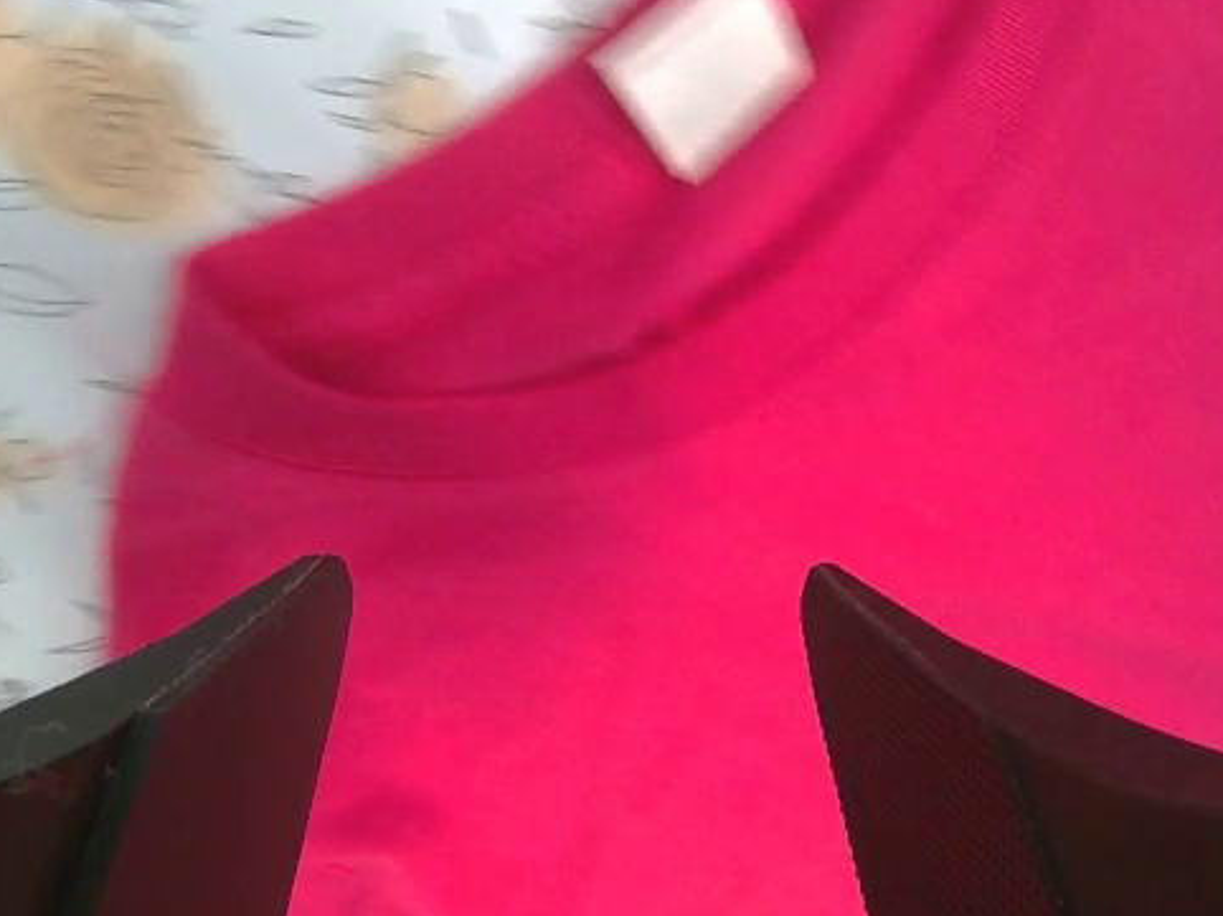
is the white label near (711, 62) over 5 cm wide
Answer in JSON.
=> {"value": false}
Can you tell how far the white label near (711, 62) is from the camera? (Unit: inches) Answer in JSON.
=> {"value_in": 6.5}
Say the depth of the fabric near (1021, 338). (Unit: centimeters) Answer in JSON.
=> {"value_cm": 19.1}
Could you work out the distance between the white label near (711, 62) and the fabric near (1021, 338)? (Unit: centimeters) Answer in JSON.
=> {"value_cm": 8.1}
